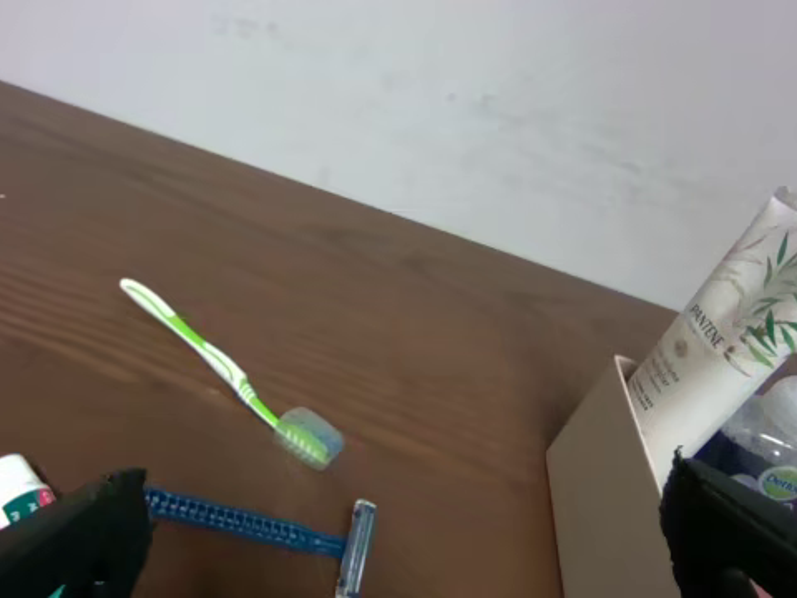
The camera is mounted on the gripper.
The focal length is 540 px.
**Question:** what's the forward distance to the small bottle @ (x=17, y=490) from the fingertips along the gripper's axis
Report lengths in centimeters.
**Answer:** 8.9 centimeters

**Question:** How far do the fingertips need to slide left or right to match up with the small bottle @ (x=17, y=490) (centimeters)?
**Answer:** 15.4 centimeters left

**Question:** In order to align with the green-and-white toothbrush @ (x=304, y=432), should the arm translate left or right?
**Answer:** Left

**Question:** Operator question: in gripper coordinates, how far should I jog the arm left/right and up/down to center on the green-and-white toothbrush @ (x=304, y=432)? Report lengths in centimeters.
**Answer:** 5.0 centimeters left; 12.4 centimeters down

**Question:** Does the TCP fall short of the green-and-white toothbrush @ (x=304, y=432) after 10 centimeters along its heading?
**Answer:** Yes

